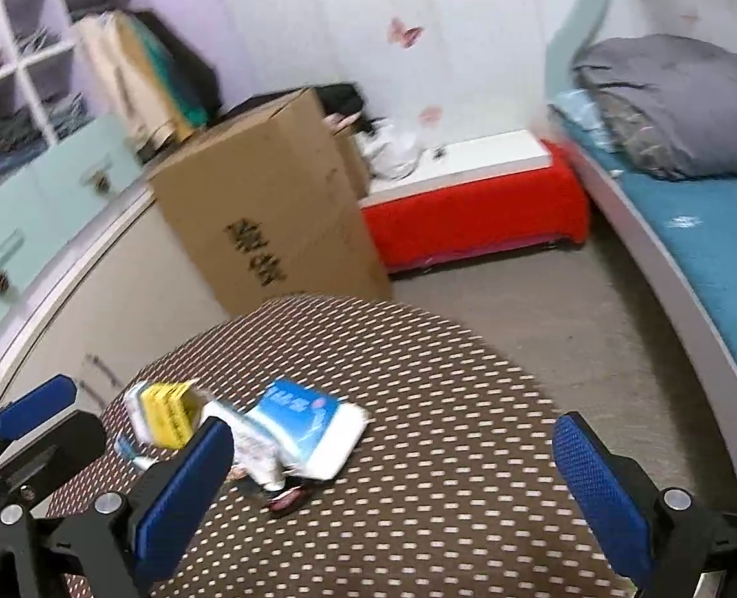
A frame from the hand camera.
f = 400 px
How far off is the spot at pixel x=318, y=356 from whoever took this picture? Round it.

The distance between the lens and the spot at pixel x=318, y=356 is 37 cm.

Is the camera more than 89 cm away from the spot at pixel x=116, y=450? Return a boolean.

False

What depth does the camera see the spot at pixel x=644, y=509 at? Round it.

The range from the camera to the spot at pixel x=644, y=509 is 6 cm.

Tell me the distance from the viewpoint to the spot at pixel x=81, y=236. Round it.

The distance between the lens and the spot at pixel x=81, y=236 is 84 cm.

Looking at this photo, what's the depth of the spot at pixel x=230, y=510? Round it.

The distance between the lens and the spot at pixel x=230, y=510 is 27 cm.

